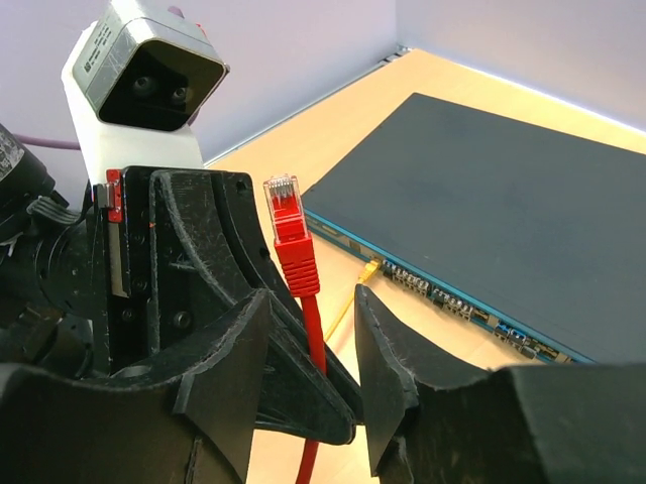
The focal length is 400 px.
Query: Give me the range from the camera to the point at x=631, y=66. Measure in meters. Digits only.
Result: 0.524
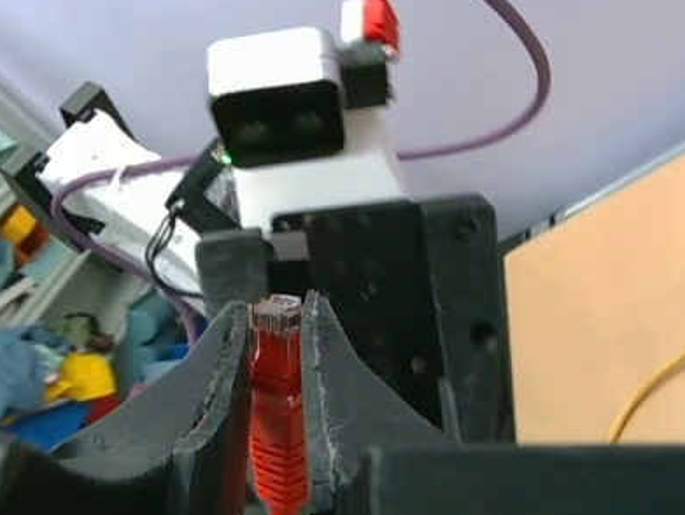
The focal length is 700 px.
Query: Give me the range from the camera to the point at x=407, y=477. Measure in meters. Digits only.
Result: 0.034
